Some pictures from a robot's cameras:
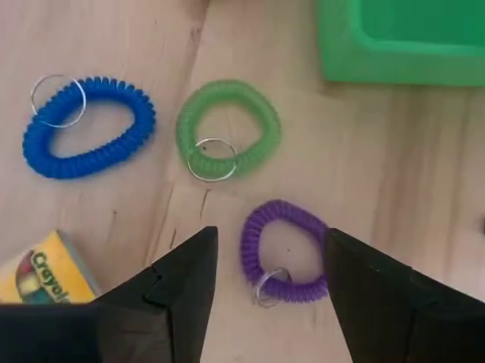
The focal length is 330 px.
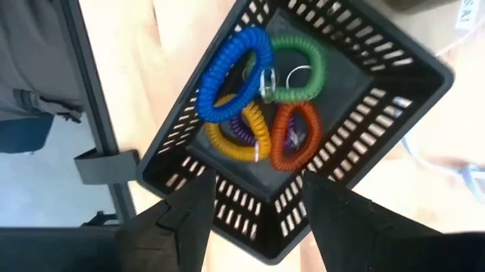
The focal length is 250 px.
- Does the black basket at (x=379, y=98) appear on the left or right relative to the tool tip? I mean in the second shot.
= right
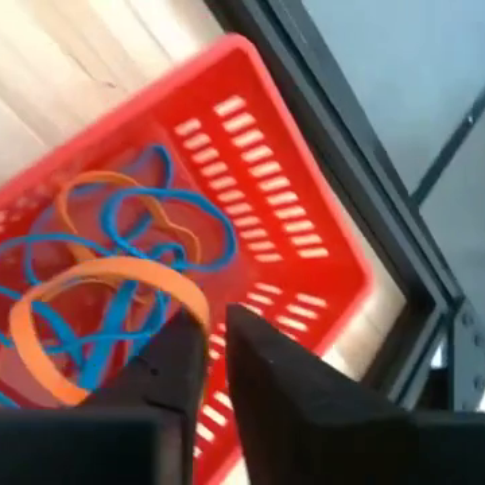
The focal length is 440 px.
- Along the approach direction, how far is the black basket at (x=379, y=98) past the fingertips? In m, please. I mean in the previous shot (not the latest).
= 0.06
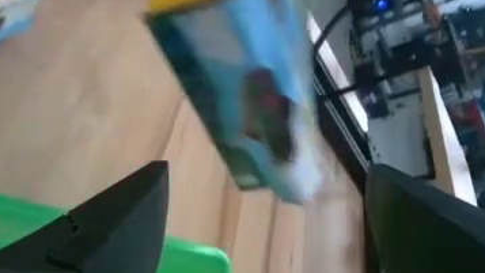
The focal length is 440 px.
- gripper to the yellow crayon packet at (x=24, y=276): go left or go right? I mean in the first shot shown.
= left
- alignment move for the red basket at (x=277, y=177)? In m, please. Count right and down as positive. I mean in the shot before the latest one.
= (+0.03, -0.02)
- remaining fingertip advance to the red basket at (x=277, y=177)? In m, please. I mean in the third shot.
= 0.08
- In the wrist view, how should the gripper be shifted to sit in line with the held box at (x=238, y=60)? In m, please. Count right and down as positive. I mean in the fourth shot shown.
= (-0.01, -0.03)
